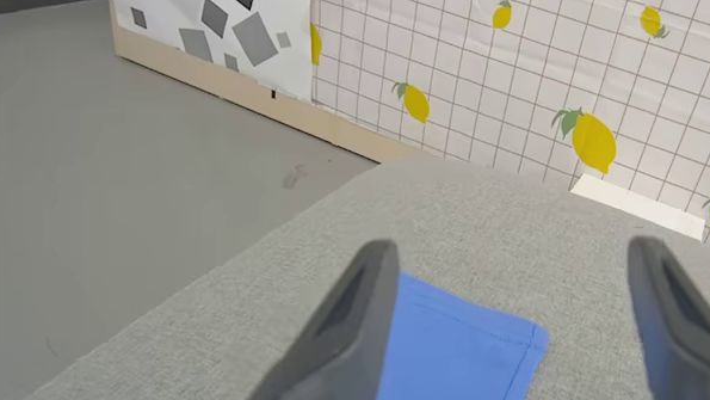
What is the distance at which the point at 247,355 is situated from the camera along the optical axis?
296 millimetres

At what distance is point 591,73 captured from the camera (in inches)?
34.03

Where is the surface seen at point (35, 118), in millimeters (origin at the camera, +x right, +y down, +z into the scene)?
(-580, -149, 1228)

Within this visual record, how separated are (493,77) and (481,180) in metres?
0.543

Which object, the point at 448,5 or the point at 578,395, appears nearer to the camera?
the point at 578,395

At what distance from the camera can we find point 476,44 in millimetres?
957

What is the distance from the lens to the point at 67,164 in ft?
3.637

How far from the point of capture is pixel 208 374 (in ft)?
0.949

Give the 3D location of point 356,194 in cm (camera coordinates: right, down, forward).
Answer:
(0.1, -0.5, 45.1)

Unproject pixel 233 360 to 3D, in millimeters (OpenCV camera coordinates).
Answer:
(-57, 76, 296)

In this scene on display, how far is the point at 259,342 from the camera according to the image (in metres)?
0.305

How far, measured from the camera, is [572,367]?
28.7cm

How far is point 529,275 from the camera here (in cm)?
35.5

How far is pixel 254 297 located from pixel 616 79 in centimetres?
71.5

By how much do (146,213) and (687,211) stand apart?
85.5 cm

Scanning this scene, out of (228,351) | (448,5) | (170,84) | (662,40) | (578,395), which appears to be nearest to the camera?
(578,395)

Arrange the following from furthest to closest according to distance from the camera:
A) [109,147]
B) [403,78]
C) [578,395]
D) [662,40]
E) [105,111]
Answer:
[105,111] > [109,147] > [403,78] > [662,40] > [578,395]

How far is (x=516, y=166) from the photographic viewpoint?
99.6cm

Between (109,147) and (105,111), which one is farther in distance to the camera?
(105,111)

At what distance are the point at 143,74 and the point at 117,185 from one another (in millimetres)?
462

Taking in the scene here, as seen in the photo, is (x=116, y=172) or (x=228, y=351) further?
(x=116, y=172)

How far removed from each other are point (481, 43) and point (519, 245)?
0.641 metres

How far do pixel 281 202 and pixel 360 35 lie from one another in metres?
0.328
